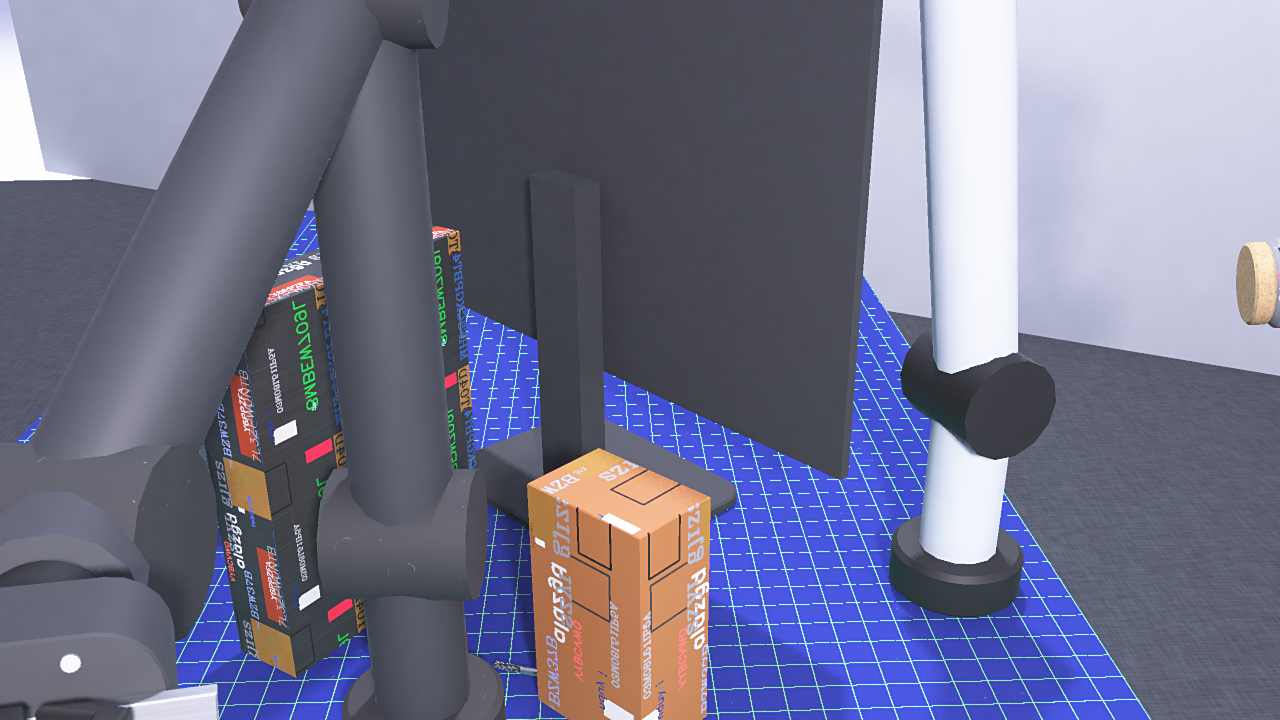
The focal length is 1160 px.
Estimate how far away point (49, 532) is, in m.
0.372
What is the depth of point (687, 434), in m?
1.109
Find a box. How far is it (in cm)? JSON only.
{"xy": [619, 591], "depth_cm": 66.7}
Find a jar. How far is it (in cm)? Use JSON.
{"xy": [1259, 283], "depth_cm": 89.7}
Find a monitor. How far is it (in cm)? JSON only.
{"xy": [661, 215], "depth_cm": 84.5}
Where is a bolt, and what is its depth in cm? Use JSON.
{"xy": [515, 668], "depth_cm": 78.5}
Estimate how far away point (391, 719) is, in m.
0.694
